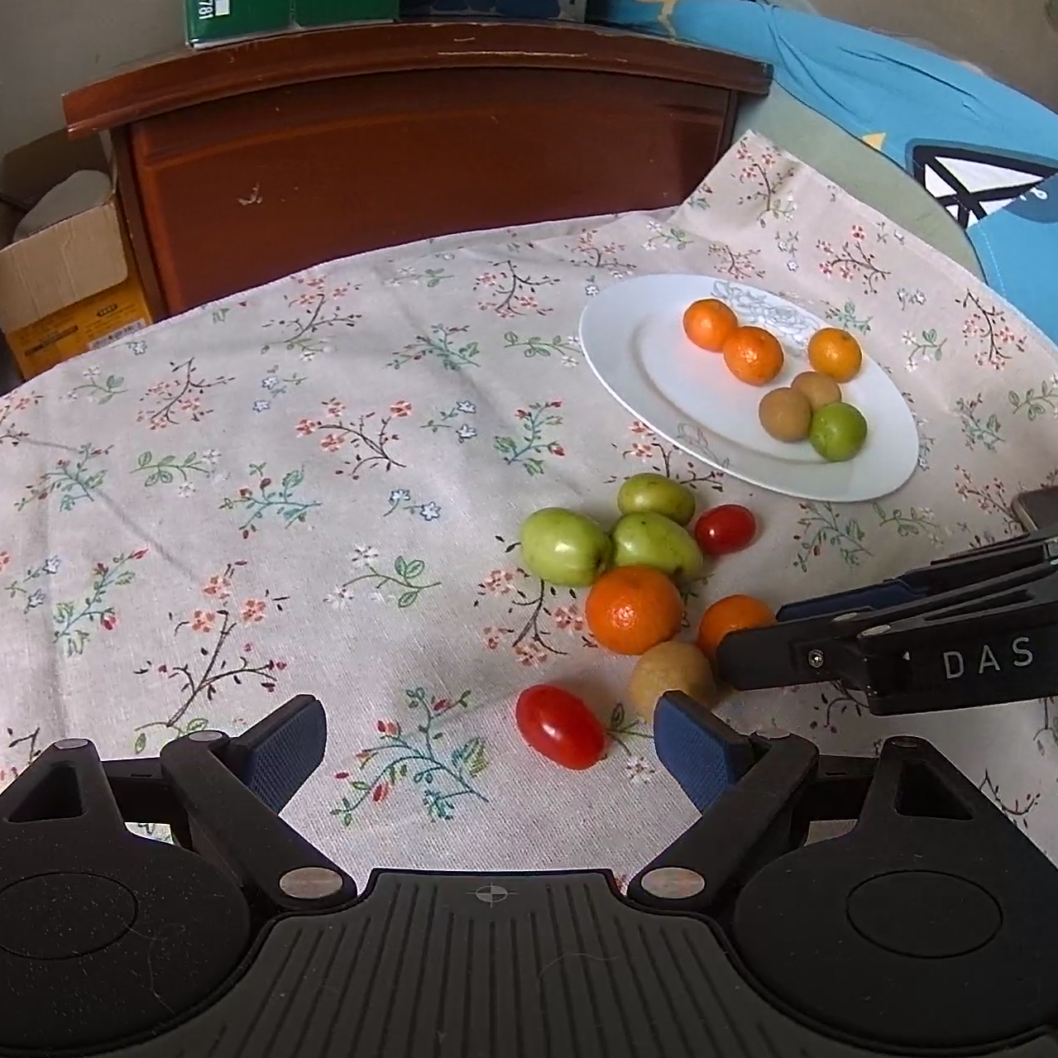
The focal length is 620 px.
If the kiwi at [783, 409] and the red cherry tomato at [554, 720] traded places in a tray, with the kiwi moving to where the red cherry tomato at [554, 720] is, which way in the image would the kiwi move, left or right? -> Left
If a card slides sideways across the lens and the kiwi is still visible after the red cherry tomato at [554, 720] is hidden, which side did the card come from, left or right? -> Left
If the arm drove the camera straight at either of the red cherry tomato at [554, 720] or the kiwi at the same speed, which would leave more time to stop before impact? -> The kiwi
